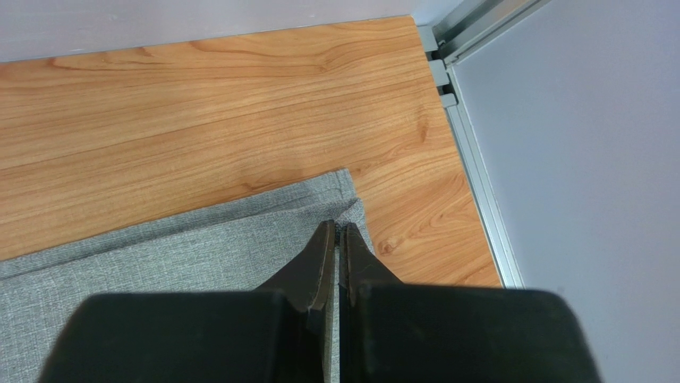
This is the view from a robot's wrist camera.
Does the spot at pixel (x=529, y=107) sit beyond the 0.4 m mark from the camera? No
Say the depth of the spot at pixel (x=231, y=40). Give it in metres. Somewhere near 0.201 m.
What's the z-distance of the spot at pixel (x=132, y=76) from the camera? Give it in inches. That's 7.0 in.
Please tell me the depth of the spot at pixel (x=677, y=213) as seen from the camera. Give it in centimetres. That's 20.1 cm.
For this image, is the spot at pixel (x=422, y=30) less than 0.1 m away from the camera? No
